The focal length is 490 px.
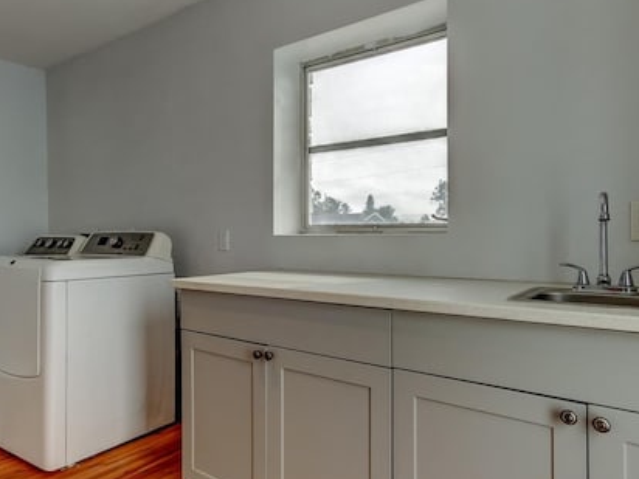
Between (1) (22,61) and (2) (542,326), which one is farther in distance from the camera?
(1) (22,61)

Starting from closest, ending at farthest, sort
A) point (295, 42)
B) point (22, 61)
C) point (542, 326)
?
point (542, 326) → point (295, 42) → point (22, 61)

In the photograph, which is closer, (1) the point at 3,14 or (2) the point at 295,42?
(2) the point at 295,42

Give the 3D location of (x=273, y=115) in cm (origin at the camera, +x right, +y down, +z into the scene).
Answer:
(-22, -60, 237)

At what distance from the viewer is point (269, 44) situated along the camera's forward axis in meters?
2.37

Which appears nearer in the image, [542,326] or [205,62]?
[542,326]

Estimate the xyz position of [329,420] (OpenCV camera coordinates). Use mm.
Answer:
(29, 532, 1454)

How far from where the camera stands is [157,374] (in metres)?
2.51

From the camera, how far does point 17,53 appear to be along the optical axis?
3.36m

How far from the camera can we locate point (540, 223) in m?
1.64

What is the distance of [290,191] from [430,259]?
869 millimetres

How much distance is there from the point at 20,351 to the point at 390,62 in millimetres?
2093

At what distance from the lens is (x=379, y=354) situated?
4.44 feet

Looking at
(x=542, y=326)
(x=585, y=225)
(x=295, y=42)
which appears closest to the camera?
(x=542, y=326)

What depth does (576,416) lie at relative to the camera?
1.06 m

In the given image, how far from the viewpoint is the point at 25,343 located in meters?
2.14

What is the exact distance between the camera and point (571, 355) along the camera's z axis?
3.52ft

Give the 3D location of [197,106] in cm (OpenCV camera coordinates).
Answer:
(-67, -73, 268)

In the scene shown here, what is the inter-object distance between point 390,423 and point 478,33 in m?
1.36

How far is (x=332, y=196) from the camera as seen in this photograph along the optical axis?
2.42 meters

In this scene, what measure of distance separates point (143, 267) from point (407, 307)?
1629mm

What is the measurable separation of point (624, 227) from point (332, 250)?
109cm

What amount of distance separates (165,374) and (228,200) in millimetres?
961
